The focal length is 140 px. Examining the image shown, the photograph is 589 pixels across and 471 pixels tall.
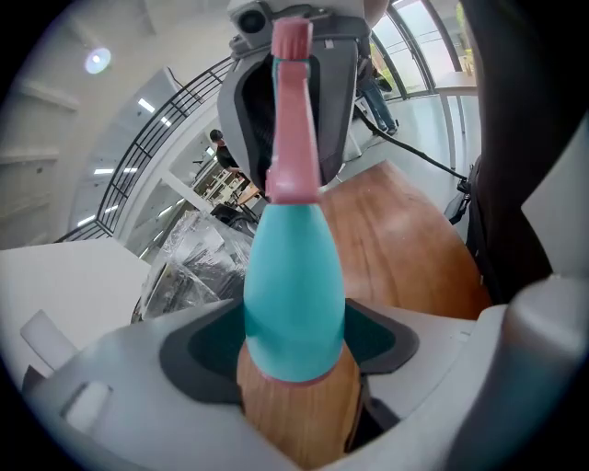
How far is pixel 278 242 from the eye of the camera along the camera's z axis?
0.066 metres

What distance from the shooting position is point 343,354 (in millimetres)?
183

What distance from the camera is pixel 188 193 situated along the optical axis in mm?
2786

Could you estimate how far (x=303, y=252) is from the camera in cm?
6.4

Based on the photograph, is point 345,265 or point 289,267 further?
point 345,265

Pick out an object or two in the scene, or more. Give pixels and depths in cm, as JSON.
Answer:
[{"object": "spray bottle", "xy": [295, 303], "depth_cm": 6.0}]

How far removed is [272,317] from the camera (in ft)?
0.203

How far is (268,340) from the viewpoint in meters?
0.063

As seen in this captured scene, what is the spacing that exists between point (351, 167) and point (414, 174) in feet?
3.268

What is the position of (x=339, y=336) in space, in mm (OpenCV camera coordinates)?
(26, 61, 67)

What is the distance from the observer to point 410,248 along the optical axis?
0.710 feet

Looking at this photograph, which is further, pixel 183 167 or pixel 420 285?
pixel 183 167

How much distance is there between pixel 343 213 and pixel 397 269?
0.716 ft

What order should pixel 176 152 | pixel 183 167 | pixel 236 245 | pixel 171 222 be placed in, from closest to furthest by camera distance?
pixel 236 245
pixel 176 152
pixel 183 167
pixel 171 222

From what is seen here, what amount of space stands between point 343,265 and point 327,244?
9.98 inches

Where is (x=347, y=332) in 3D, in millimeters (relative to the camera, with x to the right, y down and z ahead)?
(31, 60, 69)

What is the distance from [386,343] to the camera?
0.133 ft

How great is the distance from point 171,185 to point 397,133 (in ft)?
15.516
